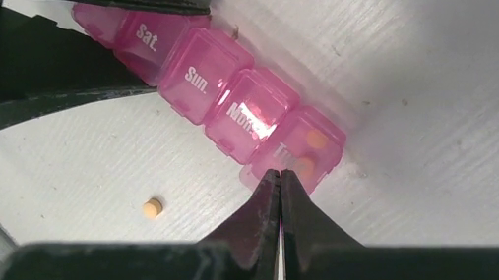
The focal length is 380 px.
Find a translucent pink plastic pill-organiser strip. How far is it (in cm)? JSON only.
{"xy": [251, 114], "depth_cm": 16.7}
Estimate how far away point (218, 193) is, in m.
0.213
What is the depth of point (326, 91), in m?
0.178
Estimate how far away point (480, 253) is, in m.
0.035
